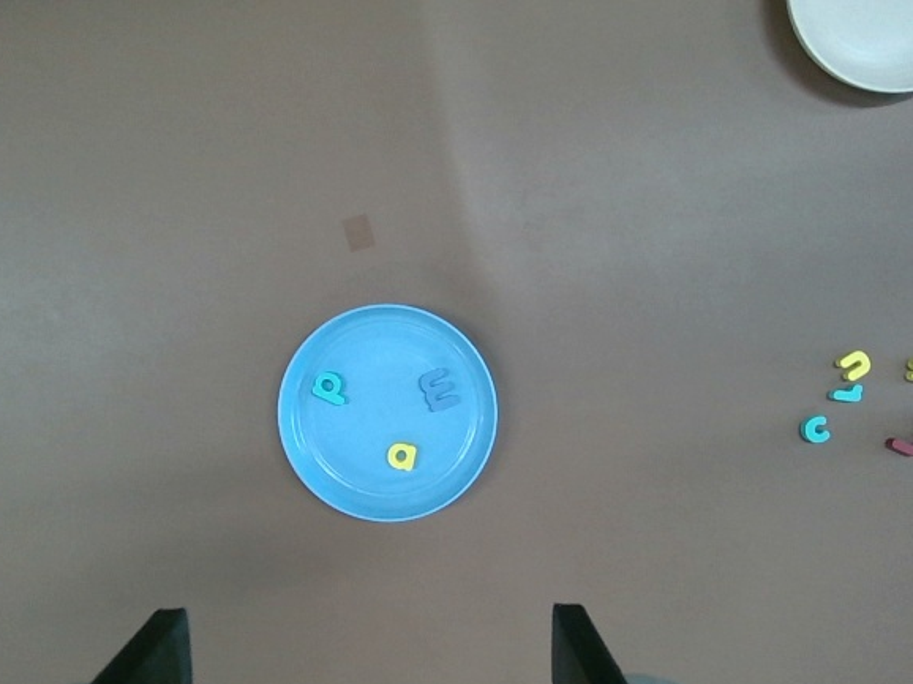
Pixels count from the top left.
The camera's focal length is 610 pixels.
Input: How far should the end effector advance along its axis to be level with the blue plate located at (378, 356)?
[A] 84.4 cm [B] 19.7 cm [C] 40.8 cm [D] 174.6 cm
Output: C
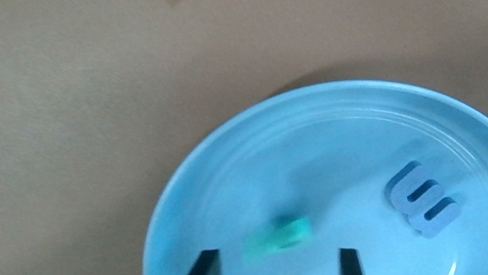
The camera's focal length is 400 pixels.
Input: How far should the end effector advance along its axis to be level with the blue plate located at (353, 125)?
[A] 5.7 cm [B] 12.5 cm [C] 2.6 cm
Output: C
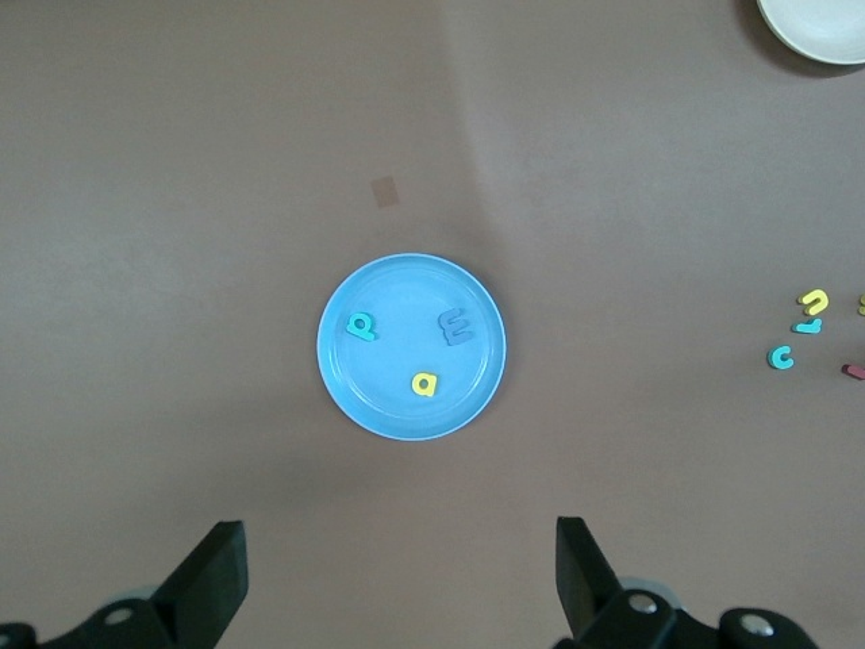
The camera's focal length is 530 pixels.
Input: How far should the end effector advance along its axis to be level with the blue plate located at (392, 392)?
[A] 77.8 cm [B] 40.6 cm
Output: B
